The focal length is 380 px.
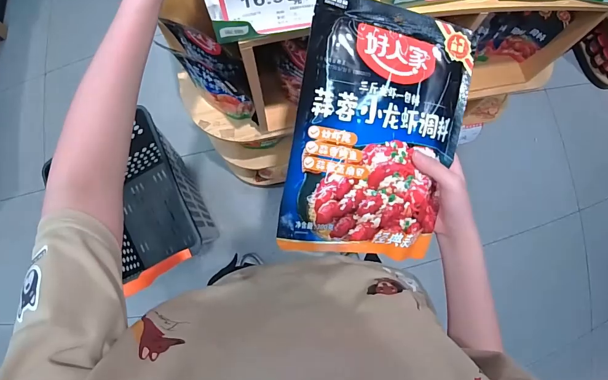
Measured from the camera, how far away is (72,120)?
0.27 meters

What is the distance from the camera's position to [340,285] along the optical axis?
419 millimetres

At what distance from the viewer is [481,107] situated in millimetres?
1105

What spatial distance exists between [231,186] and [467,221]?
1.21 meters

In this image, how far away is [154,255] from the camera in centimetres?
140.2

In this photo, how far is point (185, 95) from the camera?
0.82 meters

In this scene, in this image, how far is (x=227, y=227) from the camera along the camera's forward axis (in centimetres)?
145.8

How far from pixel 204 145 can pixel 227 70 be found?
0.96 meters

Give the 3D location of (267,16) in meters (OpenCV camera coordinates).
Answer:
(-0.037, -0.197, 0.396)

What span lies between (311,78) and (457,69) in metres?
0.16

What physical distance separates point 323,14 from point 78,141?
0.819 feet

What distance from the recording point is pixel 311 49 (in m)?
0.34

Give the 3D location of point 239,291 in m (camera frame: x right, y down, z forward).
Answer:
(-0.069, 0.112, 0.404)

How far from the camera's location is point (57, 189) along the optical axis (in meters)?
0.26

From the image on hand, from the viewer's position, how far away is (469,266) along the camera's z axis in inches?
15.11

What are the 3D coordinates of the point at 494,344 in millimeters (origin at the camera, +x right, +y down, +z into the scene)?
(232, 181, 382)
